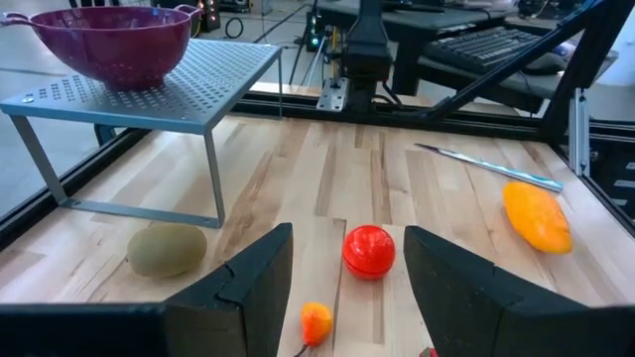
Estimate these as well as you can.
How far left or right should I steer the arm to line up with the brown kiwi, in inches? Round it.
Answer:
6in to the left.
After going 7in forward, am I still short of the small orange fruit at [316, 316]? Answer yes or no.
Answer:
No.
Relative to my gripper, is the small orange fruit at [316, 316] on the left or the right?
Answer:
Left.
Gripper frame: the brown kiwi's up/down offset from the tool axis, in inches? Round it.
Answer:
4in down.
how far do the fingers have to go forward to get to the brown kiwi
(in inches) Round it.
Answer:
6in.
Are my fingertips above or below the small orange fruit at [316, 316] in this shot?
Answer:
Above.
